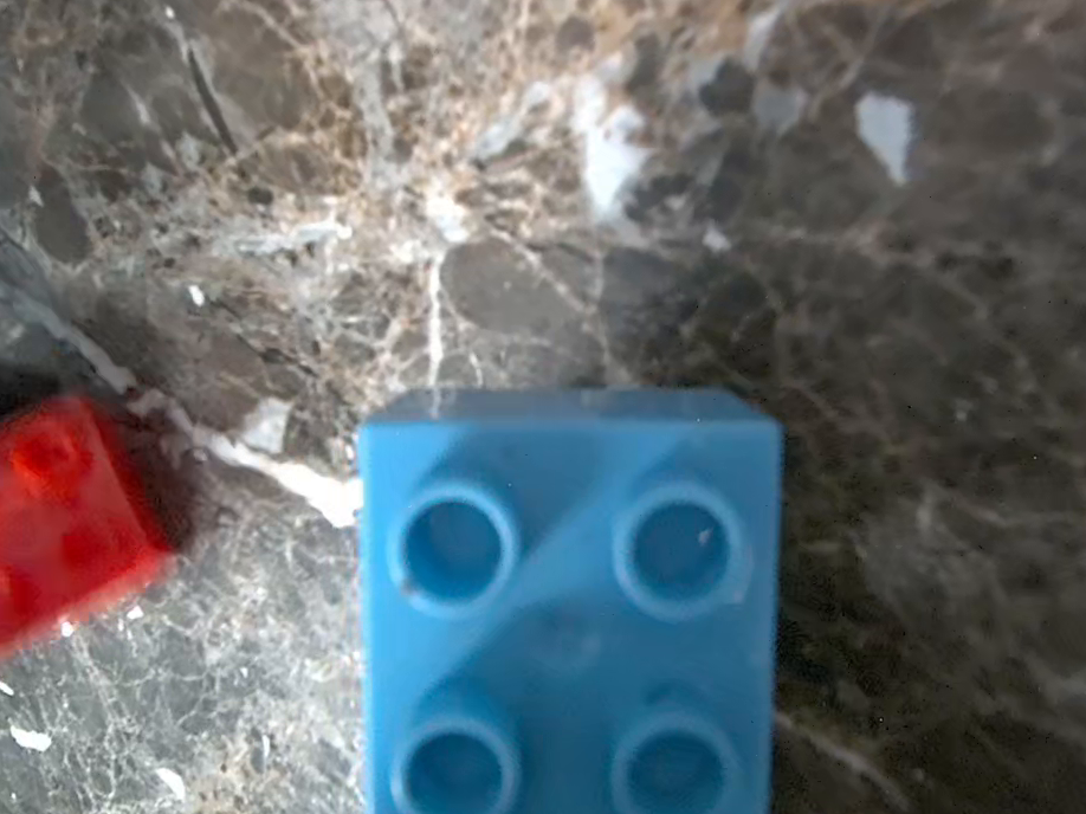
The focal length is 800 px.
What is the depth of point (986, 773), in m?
0.09
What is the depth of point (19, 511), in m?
0.14
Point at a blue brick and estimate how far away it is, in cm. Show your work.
Location: (574, 521)
Edges: (365, 618), (775, 620)
Span in pixels = √((775 − 365)² + (620 − 618)²) = 410 px
Real span ≈ 3.5 cm
Distance from the camera = focal length × real span / span in pixels = 800 × 3.5 / 410 = 6.8 cm
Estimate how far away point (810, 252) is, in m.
0.09
